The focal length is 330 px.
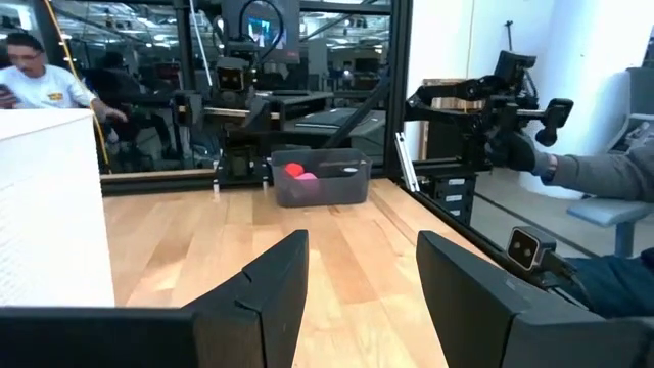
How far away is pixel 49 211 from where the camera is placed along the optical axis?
0.686ft

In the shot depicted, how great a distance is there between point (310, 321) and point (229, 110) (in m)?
0.360

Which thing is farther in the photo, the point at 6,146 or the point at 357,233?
the point at 357,233

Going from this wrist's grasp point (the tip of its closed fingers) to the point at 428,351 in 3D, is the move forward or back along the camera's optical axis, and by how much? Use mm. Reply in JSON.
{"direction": "forward", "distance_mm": 159}

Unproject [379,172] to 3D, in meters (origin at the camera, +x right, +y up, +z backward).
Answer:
(0.109, 0.033, -0.726)

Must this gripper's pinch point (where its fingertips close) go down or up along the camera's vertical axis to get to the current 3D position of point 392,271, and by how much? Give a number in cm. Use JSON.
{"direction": "down", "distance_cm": 7.4}

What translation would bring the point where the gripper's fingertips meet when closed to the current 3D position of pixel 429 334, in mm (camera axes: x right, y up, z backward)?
(76, -108, -174)

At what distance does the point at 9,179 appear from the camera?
17.8cm

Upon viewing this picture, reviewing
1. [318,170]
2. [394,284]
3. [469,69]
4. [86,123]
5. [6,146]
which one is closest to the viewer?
[6,146]

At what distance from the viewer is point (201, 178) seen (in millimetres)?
673

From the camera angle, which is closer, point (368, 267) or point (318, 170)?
point (368, 267)

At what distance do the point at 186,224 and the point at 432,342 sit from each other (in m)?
0.360

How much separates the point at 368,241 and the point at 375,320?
138 millimetres

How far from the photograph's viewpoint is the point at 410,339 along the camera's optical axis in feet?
0.913

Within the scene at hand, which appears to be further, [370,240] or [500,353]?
[370,240]

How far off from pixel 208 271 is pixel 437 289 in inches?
13.06

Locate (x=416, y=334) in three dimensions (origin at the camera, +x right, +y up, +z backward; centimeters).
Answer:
(7.5, -12.7, -28.4)

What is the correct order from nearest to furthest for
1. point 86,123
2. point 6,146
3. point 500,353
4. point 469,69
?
1. point 500,353
2. point 6,146
3. point 86,123
4. point 469,69

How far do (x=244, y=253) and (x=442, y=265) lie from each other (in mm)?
349

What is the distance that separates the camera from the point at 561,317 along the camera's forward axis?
5.7cm

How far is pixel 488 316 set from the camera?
0.067 metres

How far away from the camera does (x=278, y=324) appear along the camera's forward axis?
0.227 feet

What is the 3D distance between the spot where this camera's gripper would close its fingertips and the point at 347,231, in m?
0.344

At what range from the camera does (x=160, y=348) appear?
3.7 cm

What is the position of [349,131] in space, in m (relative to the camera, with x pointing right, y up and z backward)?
(0.044, 0.124, -0.736)

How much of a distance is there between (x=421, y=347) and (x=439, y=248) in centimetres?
21.9

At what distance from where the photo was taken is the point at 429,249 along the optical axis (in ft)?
0.312
